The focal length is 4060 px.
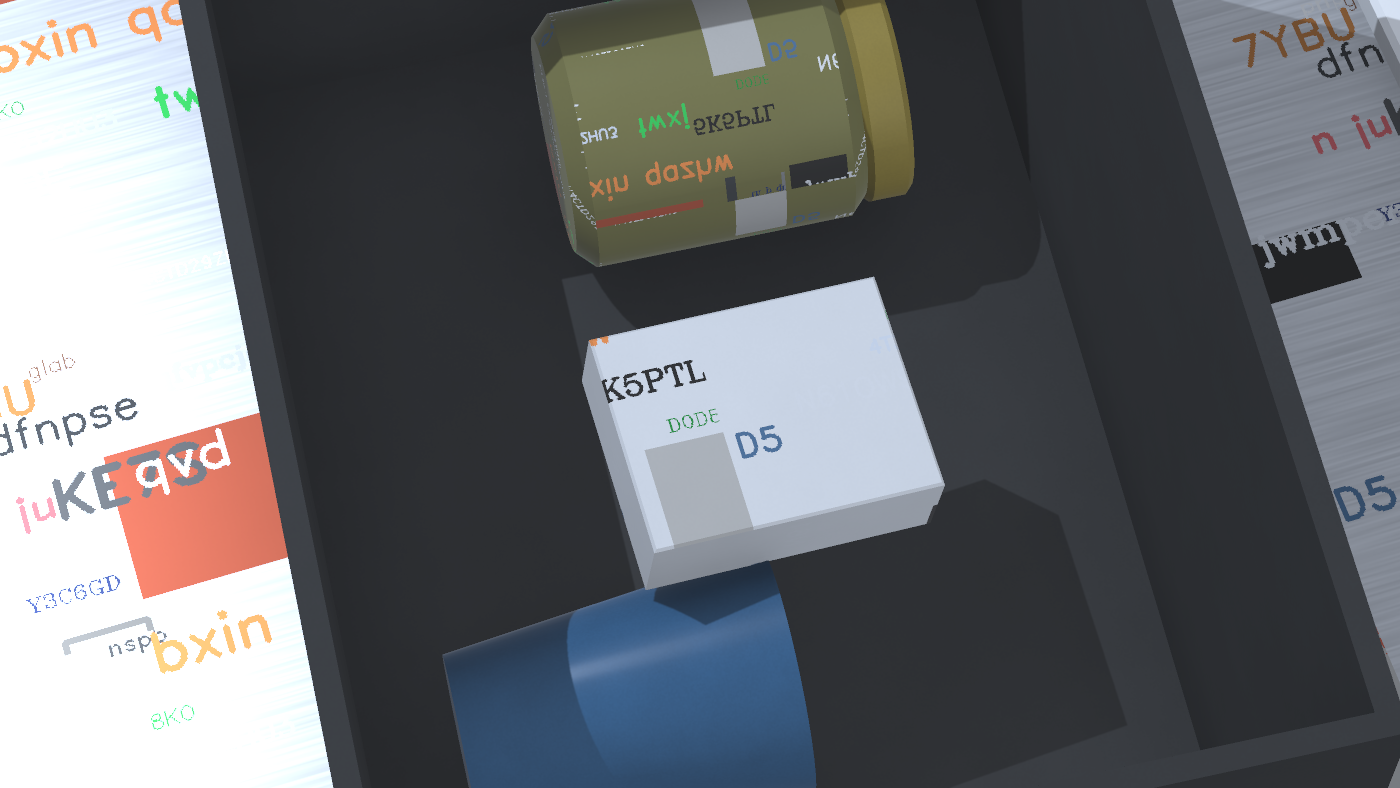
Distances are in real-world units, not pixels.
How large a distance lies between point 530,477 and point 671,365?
0.109 metres

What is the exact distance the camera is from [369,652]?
4.070 feet

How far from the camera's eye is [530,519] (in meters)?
1.260

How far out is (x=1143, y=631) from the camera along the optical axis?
1.241 metres

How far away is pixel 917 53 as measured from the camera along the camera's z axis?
1.333 meters

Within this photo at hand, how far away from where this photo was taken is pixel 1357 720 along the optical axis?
0.995 metres

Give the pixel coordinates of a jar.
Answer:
[718,119]

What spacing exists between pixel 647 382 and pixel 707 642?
77mm

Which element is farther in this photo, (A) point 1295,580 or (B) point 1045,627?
(B) point 1045,627

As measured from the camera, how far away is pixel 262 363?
1.041 meters

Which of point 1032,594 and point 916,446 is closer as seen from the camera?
point 916,446

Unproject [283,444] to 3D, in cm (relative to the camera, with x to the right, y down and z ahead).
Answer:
(-10.6, 1.3, 103.1)

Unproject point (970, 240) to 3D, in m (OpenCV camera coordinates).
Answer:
(0.087, -0.049, 1.302)

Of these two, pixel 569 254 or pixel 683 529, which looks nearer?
pixel 683 529

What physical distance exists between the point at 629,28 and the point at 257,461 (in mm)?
180

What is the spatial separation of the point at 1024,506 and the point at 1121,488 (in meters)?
0.031

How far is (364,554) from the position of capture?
4.117 ft

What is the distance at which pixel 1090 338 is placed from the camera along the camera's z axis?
1263mm
